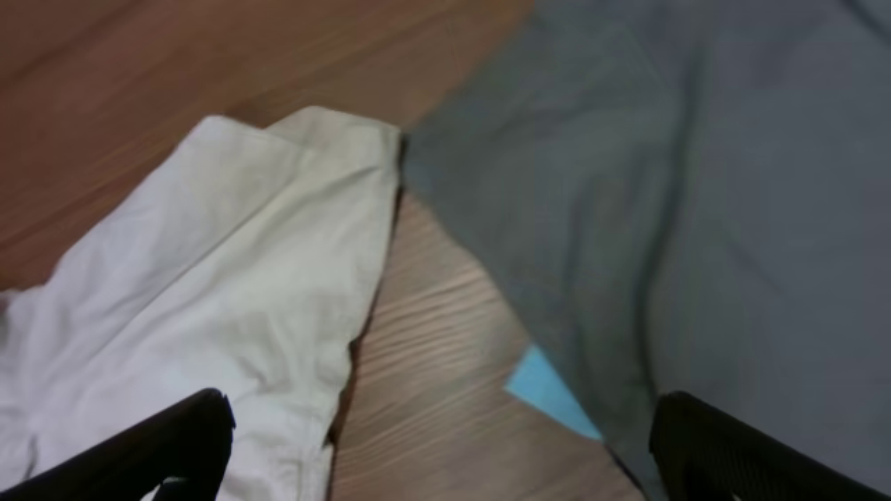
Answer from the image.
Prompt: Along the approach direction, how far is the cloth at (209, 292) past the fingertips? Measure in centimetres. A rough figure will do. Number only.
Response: 27

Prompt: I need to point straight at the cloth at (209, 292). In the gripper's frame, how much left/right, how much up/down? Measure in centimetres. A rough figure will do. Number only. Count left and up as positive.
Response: [+20, -13]

